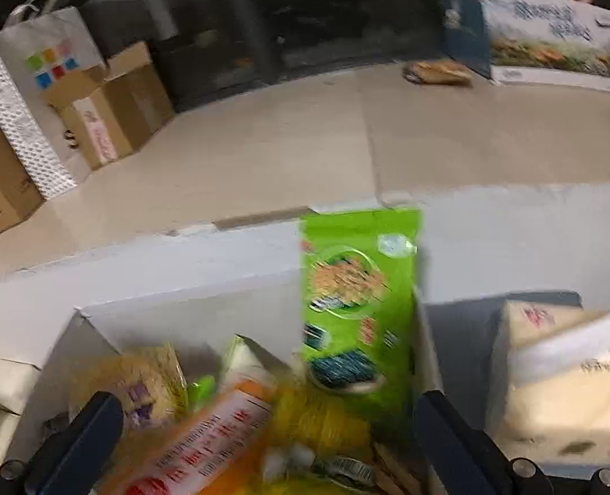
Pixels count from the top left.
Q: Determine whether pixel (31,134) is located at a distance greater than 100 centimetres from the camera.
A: no
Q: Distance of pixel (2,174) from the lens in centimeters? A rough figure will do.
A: 51 centimetres
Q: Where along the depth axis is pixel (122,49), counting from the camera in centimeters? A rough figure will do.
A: 69 centimetres
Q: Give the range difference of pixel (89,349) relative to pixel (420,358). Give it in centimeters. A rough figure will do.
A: 9 centimetres
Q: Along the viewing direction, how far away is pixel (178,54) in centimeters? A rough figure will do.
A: 71 centimetres
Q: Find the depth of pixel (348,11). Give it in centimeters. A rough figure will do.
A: 62 centimetres
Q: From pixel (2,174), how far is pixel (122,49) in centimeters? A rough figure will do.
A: 43 centimetres
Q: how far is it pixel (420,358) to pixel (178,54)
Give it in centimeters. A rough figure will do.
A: 82 centimetres
